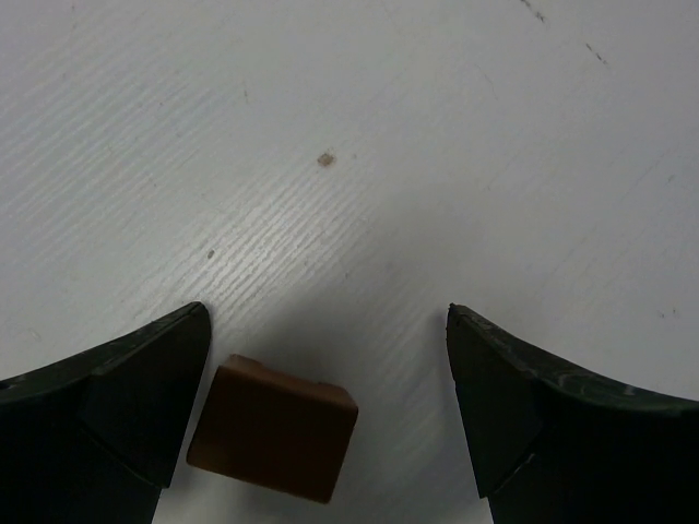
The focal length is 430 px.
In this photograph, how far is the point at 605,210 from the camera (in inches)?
6.86

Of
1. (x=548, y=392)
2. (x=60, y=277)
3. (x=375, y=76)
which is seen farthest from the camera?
(x=375, y=76)

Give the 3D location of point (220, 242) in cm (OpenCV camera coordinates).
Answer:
(-4.3, -0.8, 15.4)

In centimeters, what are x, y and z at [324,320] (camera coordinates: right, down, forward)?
(-0.6, 2.0, 15.6)

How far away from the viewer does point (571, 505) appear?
0.072 meters

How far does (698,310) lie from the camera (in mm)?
176

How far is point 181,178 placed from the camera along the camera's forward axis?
15.4cm

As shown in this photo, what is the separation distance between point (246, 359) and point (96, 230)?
2.71 inches

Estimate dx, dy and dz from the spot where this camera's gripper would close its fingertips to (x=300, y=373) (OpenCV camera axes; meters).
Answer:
(-0.009, 0.022, 0.004)

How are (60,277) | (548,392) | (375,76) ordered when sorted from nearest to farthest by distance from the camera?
(548,392)
(60,277)
(375,76)

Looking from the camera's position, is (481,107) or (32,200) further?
(481,107)

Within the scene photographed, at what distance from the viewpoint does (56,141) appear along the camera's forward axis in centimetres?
14.9

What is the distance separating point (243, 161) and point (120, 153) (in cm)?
4.3

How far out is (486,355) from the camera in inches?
4.24

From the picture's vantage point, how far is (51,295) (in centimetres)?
14.5

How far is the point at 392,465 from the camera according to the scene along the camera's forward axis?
0.155m

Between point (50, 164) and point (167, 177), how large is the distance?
4.0 cm

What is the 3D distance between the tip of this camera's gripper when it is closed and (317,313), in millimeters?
7

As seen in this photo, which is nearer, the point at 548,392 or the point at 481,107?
the point at 548,392

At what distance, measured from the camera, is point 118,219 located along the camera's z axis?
0.150 meters

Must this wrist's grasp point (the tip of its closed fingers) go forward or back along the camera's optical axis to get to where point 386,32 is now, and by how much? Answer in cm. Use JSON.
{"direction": "forward", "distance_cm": 1.9}

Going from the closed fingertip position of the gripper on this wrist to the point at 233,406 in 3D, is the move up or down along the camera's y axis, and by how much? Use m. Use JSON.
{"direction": "down", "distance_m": 0.024}

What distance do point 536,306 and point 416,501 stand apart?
0.284 feet

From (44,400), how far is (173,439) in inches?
2.26

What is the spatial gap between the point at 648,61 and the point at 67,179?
0.779 feet

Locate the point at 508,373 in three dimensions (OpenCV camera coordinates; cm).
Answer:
(3.6, 2.4, 9.3)

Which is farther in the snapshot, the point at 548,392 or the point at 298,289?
the point at 298,289
